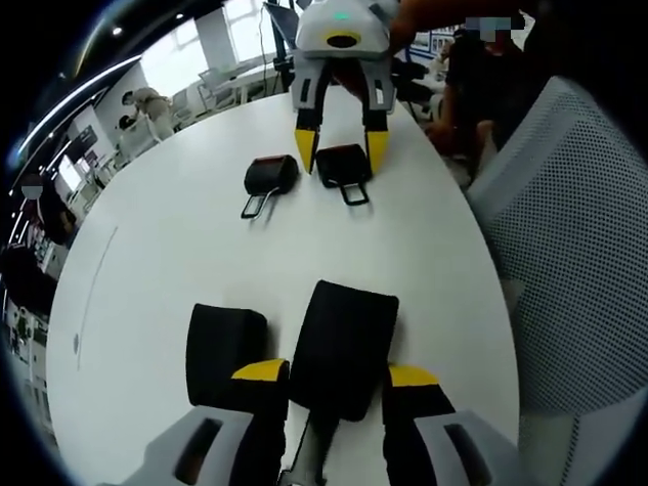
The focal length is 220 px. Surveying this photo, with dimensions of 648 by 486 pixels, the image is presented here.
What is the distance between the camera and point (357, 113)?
33.3cm

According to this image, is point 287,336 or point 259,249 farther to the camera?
point 259,249

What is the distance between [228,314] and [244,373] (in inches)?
2.01

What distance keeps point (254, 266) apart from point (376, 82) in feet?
0.701

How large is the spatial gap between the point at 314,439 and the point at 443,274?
0.499 feet

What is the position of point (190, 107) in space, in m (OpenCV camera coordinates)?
(-2.335, -2.409, 2.724)

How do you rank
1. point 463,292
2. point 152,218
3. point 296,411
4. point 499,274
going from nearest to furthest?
point 296,411 < point 463,292 < point 499,274 < point 152,218

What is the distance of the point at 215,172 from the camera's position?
0.282 m

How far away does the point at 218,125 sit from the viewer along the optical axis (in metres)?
0.436

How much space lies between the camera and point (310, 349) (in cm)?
10.8

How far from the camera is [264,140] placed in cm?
31.4

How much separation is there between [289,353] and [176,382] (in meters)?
0.112

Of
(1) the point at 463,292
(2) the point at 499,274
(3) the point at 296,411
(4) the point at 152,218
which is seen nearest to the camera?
(3) the point at 296,411

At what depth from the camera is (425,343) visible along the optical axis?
0.411 feet

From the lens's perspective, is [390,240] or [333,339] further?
[390,240]

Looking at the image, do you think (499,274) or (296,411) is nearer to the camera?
(296,411)

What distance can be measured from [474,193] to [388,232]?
0.118 meters

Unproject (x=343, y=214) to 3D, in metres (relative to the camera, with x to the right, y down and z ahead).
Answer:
(0.018, -0.026, 0.197)

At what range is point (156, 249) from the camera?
215mm

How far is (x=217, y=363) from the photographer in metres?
0.109

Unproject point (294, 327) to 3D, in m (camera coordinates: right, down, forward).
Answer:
(-0.021, 0.060, 0.145)

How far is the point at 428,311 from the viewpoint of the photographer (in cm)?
13.7
